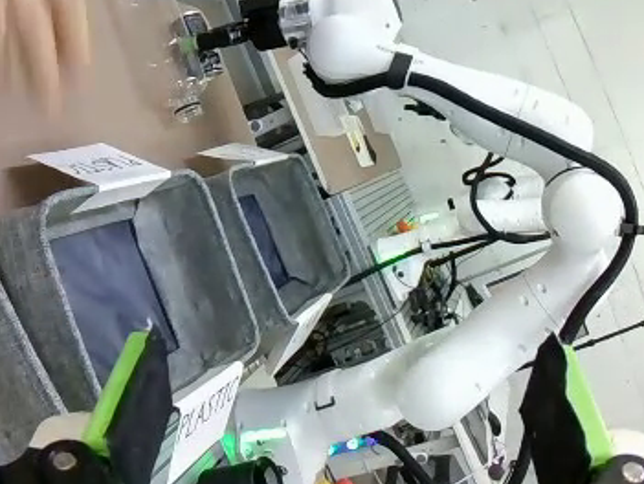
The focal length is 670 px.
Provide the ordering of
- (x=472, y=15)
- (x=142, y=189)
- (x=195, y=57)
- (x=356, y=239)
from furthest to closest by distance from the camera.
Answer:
(x=472, y=15)
(x=356, y=239)
(x=195, y=57)
(x=142, y=189)

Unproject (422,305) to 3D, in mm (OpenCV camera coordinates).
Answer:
(329, 208, 2149)

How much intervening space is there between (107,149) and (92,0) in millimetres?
259

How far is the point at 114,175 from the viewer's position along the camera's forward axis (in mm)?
604

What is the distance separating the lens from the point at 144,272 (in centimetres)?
72.3

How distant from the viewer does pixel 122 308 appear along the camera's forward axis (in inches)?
26.47

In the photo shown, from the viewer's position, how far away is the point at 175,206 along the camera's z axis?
2.388ft

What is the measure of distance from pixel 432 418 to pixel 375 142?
1.660m

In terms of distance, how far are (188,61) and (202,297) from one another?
370 millimetres

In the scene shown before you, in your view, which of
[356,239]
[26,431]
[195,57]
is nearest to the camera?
[26,431]

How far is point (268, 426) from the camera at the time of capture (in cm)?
96.0

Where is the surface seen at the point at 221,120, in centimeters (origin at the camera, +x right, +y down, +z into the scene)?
(-15.4, -18.6, 99.7)

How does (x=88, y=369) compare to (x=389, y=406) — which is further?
(x=389, y=406)

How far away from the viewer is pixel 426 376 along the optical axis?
87.5cm

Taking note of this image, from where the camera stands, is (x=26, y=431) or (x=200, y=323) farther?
(x=200, y=323)

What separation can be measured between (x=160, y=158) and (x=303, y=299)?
11.39 inches

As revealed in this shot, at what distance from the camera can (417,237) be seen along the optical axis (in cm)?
206.5

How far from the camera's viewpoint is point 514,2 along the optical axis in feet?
9.752

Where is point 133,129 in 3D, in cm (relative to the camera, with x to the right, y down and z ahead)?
(-23.1, -13.7, 78.5)

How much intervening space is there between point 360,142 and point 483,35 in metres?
1.188

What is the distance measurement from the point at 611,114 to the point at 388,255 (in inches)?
64.05

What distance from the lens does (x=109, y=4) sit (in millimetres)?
826
